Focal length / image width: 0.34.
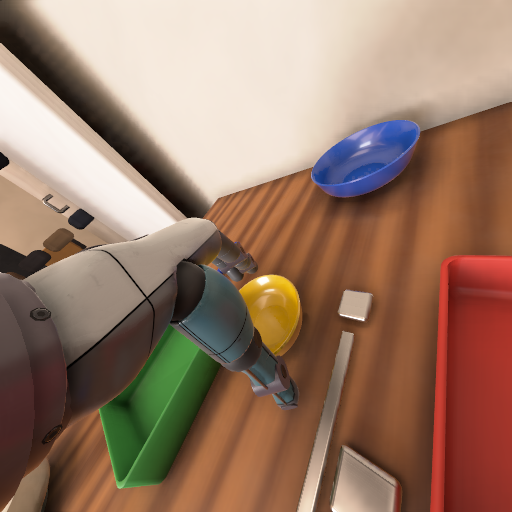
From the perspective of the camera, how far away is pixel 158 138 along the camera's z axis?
56.3cm

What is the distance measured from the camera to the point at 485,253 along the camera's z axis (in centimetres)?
15.9

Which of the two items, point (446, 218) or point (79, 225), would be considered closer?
point (446, 218)

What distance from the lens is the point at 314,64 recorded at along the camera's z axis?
287mm

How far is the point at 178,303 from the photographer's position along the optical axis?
0.288 ft

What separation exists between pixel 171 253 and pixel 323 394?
16.9 centimetres

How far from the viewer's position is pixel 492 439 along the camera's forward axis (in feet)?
0.342

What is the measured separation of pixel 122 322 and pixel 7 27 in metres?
0.922

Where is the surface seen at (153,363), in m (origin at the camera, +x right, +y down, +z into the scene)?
(-0.163, 0.171, 0.306)

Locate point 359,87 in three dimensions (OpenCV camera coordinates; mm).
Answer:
(154, -250, 286)

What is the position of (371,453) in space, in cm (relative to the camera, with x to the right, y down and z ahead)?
(7.7, 13.2, 12.8)

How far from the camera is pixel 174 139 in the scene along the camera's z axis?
538 millimetres

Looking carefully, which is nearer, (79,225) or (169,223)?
(169,223)

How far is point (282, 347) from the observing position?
170 millimetres

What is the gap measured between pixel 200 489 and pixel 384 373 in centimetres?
19.0

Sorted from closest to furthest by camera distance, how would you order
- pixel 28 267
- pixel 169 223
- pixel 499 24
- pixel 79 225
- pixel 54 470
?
1. pixel 499 24
2. pixel 54 470
3. pixel 169 223
4. pixel 28 267
5. pixel 79 225

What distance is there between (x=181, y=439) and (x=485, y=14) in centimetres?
54.2

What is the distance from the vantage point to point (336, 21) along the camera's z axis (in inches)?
9.65

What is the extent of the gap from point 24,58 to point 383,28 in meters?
0.902

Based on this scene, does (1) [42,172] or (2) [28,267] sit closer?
(1) [42,172]

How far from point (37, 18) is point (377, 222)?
814 mm

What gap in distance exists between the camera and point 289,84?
0.320 meters

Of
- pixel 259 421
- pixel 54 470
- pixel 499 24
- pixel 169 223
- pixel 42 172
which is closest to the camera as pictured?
pixel 259 421
